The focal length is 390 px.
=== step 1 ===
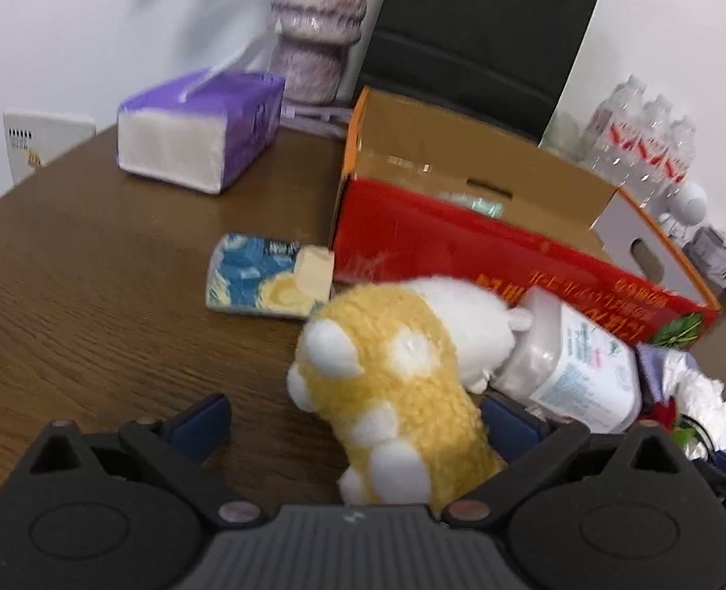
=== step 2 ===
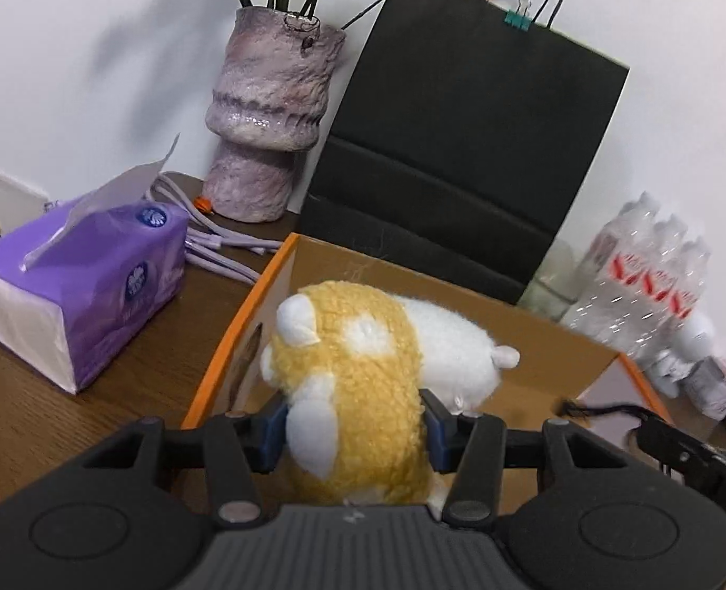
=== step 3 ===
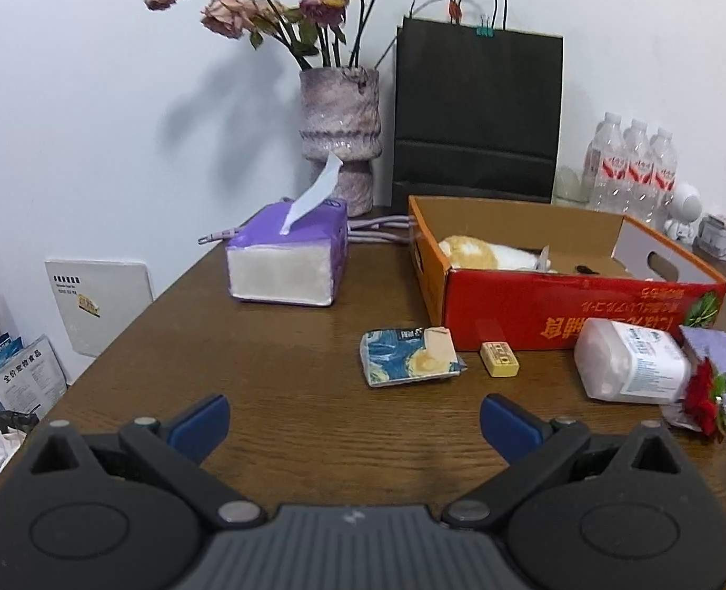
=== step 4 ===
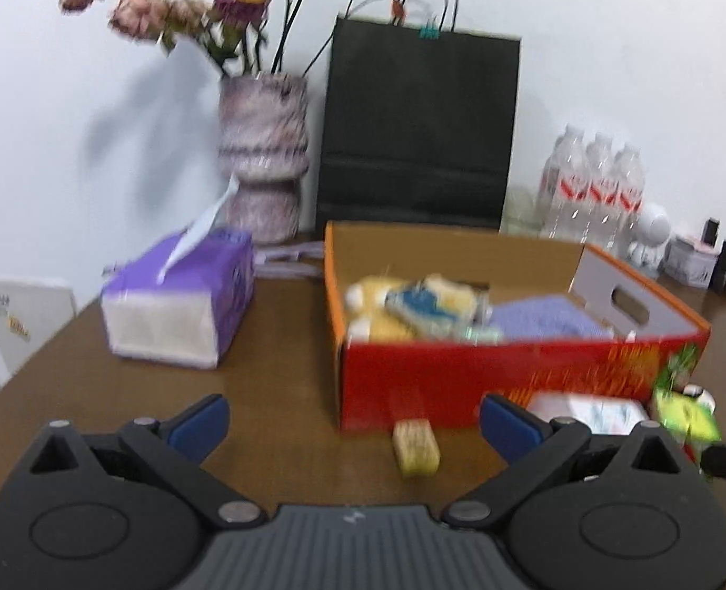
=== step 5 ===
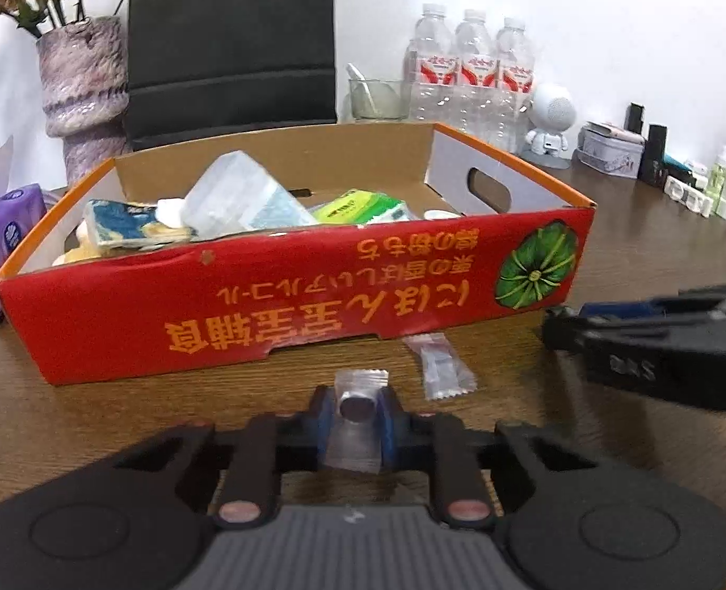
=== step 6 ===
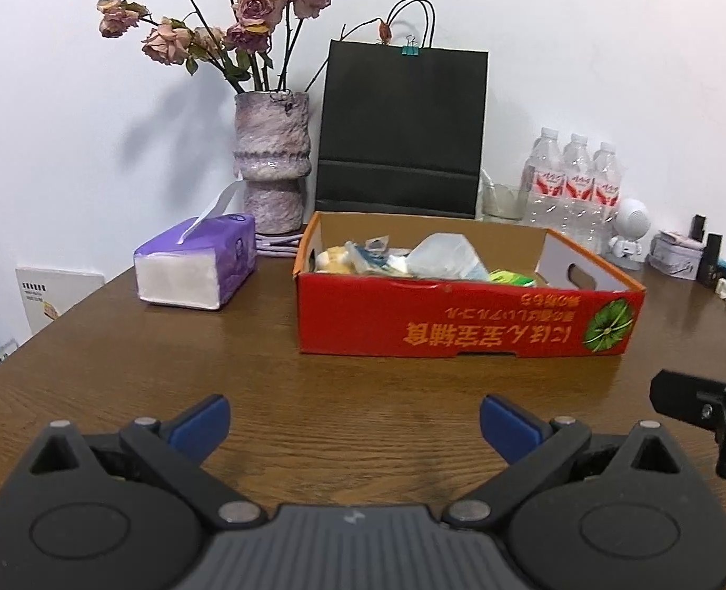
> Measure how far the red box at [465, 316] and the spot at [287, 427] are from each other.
approximately 0.163 meters
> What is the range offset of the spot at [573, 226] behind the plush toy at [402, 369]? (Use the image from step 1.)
approximately 0.299 meters
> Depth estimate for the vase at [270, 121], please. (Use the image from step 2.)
approximately 0.370 meters
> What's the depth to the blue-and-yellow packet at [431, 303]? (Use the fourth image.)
approximately 0.275 meters
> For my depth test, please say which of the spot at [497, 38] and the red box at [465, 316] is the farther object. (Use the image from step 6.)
the spot at [497, 38]
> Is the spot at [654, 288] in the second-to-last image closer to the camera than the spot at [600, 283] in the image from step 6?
yes
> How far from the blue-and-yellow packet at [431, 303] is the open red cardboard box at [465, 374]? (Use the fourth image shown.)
approximately 0.068 meters
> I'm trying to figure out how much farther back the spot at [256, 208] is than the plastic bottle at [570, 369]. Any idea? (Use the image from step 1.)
approximately 0.108 meters
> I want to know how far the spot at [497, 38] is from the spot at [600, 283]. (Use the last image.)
approximately 0.497 meters
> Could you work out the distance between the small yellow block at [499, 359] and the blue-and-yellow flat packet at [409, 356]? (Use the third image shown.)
approximately 0.071 meters
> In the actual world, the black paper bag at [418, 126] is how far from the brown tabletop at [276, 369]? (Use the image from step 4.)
approximately 0.363 meters
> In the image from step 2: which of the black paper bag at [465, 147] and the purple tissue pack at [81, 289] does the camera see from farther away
the black paper bag
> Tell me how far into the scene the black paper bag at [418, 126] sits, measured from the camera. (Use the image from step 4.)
approximately 0.482 meters
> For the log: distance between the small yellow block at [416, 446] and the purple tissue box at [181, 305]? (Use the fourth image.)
approximately 0.188 meters
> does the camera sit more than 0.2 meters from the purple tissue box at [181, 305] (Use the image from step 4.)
yes
